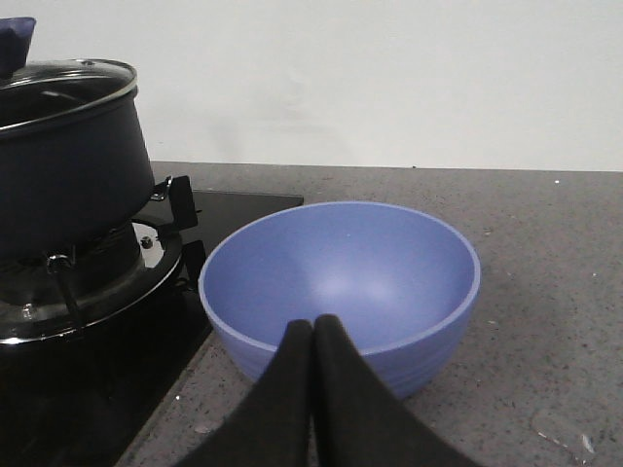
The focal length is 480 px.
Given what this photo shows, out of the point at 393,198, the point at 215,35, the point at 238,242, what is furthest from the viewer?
the point at 215,35

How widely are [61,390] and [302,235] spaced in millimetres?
173

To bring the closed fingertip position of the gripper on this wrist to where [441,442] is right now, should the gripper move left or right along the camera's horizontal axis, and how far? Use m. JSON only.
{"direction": "right", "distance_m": 0.016}

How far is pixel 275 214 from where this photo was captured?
0.314 meters

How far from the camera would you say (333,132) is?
576 millimetres

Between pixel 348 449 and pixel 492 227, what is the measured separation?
1.284ft

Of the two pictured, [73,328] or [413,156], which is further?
[413,156]

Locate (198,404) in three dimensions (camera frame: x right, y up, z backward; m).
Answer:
(-0.067, -0.103, -0.273)

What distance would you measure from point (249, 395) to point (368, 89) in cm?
50.1

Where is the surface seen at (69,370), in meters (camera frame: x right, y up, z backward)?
(-0.154, -0.092, -0.302)

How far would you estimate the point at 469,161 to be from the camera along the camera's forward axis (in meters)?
0.552

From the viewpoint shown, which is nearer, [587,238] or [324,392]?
[324,392]

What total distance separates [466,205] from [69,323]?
0.352 m

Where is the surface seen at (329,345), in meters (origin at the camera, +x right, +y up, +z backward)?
(0.003, -0.025, -0.096)

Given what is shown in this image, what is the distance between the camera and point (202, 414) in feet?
0.875

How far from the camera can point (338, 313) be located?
0.318 meters

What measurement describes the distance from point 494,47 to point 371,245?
29.5cm

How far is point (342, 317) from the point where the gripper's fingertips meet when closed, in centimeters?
20.1

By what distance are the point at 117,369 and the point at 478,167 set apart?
431 millimetres

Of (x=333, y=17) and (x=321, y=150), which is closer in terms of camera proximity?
(x=333, y=17)

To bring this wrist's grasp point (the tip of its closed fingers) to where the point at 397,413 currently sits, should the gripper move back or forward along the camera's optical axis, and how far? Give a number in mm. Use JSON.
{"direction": "back", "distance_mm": 45}

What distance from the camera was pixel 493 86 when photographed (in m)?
0.508

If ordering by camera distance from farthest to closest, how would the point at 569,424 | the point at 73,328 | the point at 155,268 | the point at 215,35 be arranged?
the point at 215,35, the point at 155,268, the point at 73,328, the point at 569,424

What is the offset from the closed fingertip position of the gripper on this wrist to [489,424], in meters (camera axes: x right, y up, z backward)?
(0.088, -0.071, -0.127)

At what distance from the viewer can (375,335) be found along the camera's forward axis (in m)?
0.299

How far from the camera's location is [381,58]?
52.3 centimetres

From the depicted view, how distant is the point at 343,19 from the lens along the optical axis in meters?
0.515
